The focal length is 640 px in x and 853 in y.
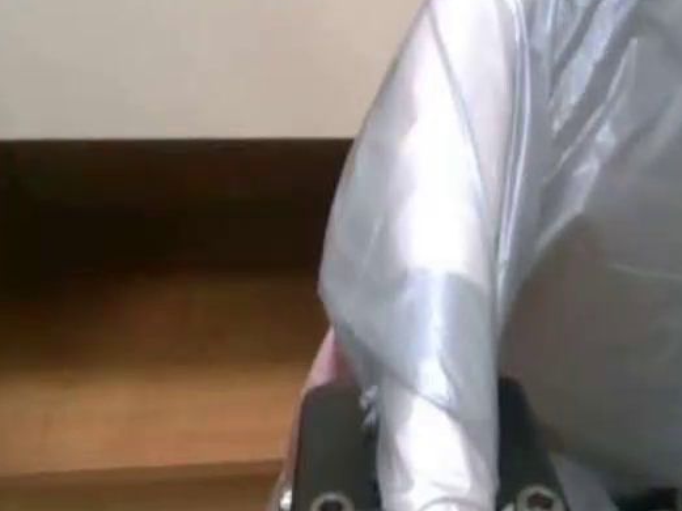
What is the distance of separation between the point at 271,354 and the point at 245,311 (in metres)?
0.054

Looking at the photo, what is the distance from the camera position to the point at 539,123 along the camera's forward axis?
0.122 metres

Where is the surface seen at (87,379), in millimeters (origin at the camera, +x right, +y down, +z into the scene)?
(-225, 83, 565)

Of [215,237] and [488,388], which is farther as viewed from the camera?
[215,237]

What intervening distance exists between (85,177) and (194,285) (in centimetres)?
17.0

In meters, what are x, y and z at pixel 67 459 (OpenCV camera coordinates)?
(-0.220, 0.124, 0.508)

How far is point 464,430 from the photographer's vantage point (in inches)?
3.94

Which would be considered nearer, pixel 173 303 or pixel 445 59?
pixel 445 59

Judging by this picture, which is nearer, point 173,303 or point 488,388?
point 488,388

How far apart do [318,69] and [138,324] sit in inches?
12.98

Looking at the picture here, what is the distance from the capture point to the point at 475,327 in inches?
4.14

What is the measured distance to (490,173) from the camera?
0.110 m

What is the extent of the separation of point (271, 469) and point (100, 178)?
0.347 metres

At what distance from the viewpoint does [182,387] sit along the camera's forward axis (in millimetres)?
565

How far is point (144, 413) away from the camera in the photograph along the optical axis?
54.3 cm

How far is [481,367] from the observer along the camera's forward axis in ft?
0.339

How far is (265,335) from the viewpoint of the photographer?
2.012 feet
